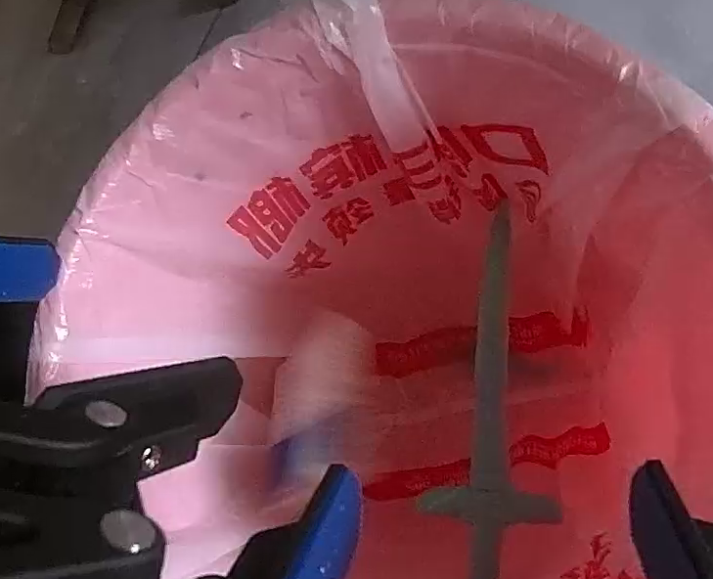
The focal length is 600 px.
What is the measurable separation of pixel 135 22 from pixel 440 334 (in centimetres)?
49.5

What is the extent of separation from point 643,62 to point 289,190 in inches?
6.23

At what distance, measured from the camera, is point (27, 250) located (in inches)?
6.20

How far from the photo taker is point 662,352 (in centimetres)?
21.5

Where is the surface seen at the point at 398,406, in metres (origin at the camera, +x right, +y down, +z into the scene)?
(0.027, 0.077, 0.395)

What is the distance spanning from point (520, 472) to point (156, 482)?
218 mm

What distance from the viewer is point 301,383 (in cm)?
32.9

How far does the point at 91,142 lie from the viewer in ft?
1.886

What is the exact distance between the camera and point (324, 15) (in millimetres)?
188

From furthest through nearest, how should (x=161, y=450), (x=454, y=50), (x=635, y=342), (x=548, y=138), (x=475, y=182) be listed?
(x=475, y=182) → (x=635, y=342) → (x=548, y=138) → (x=454, y=50) → (x=161, y=450)

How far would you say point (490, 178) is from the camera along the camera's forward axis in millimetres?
265

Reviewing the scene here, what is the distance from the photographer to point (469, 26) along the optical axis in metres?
0.181

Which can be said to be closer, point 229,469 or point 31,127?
point 229,469

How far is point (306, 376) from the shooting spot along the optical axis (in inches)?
13.08

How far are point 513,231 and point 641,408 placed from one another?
0.104 m

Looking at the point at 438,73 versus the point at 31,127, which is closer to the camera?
the point at 438,73

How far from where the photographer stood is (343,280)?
33.0 cm

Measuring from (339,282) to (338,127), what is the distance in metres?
0.108

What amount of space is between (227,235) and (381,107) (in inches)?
3.44

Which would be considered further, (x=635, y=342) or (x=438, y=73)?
(x=635, y=342)

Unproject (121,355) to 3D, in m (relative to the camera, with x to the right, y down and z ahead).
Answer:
(-0.094, 0.024, 0.226)

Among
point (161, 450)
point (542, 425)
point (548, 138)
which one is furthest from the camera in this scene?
point (542, 425)

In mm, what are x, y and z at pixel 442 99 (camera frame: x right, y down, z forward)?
(30, -72, 219)
